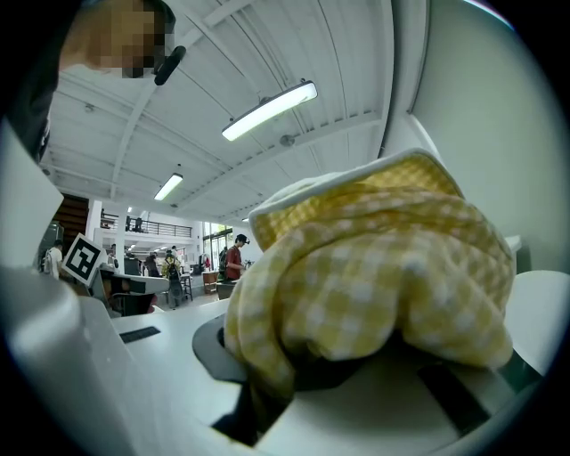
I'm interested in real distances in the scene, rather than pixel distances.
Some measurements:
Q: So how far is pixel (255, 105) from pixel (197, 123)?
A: 2.8 feet.
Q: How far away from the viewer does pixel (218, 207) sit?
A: 13.6 feet.
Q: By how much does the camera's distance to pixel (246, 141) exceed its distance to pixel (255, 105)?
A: 1.9 feet.
